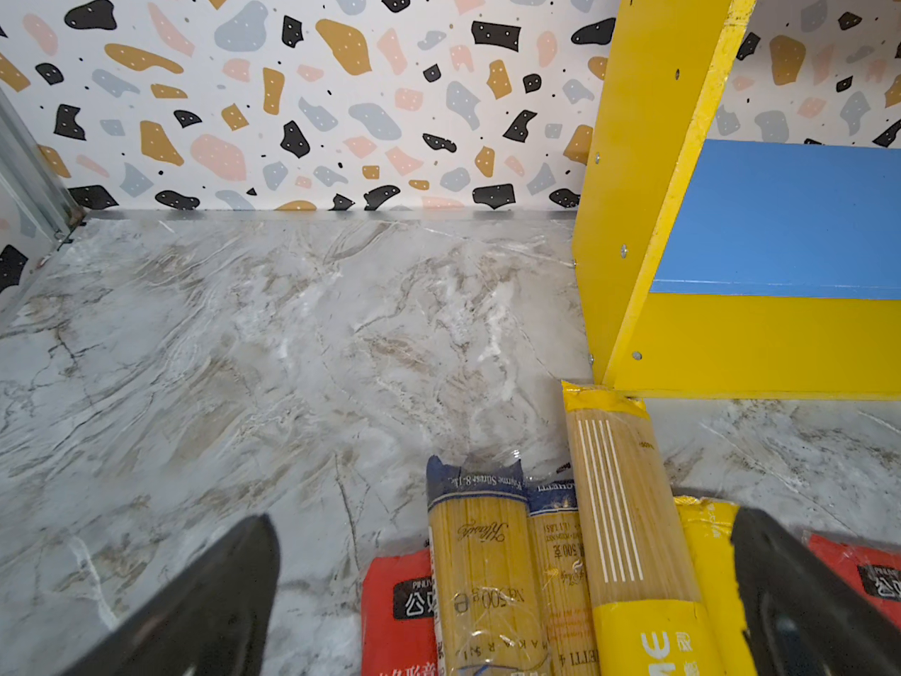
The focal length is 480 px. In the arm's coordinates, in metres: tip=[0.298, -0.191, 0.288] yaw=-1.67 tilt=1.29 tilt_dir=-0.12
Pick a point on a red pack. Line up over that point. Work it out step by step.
Red pack: pixel (397, 589)
Spot straight below the gripper: below the picture
Offset right in the picture ≈ -0.048 m
Offset up in the picture ≈ 0.064 m
Picture right, in the arm's axes = (cos(yaw), sin(yaw)) = (cos(-1.67), sin(-1.67)) = (-0.099, -0.995)
Picture up, in the arm's axes = (-sin(yaw), cos(yaw)) = (0.995, -0.099)
Move = offset right × picture right + offset up × picture up = -0.048 × (-0.099, -0.995) + 0.064 × (0.995, -0.099) = (0.068, 0.041) m
Goal = tip + move = (0.298, -0.191) + (0.068, 0.041) = (0.366, -0.150) m
Length of the move = √(0.068² + 0.041²) = 0.079 m
Lined up before the move (within 0.02 m)? 0.079 ≥ 0.02, so no
